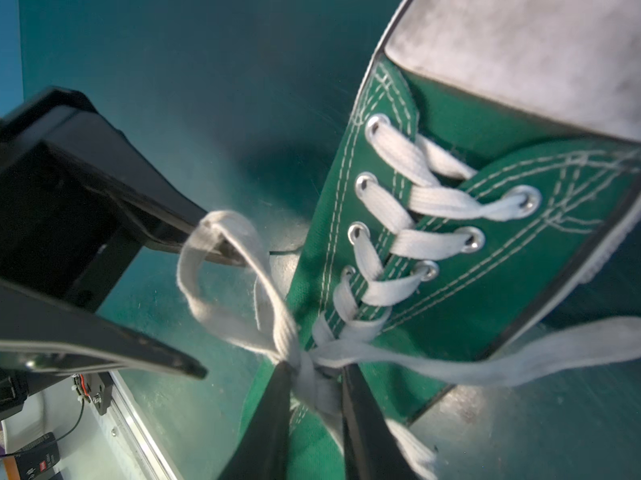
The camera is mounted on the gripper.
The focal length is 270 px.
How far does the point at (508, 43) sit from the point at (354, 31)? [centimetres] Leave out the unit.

7.8

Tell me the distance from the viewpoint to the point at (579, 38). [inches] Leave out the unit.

2.4

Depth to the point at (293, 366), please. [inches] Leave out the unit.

3.6

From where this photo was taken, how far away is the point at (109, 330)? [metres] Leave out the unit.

0.088

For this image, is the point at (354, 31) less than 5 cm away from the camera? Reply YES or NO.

NO

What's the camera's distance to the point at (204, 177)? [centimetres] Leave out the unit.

19.5

